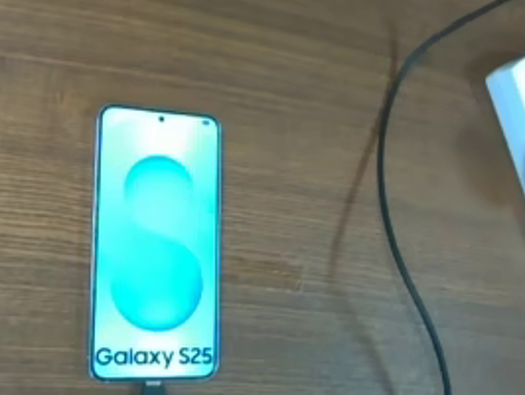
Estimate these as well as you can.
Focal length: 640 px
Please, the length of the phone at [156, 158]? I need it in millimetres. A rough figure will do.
roughly 145 mm
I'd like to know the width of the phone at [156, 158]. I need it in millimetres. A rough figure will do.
roughly 70 mm
